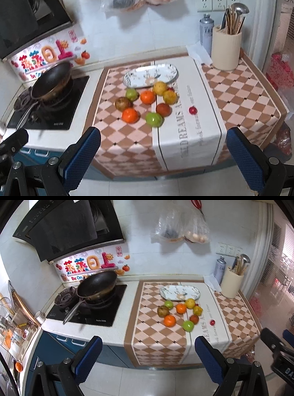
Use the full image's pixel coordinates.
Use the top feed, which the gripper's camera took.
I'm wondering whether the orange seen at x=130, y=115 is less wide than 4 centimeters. no
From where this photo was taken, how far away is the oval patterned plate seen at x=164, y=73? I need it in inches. It's about 30.9 inches away.
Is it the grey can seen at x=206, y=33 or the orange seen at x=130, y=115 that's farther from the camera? The grey can is farther.
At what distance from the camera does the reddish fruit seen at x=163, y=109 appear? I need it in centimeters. The reddish fruit seen at x=163, y=109 sits about 57.9 centimeters away.
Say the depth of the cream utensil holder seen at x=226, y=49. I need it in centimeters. Somewhere near 66.0 centimeters.
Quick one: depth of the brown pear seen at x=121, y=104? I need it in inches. About 24.1 inches.
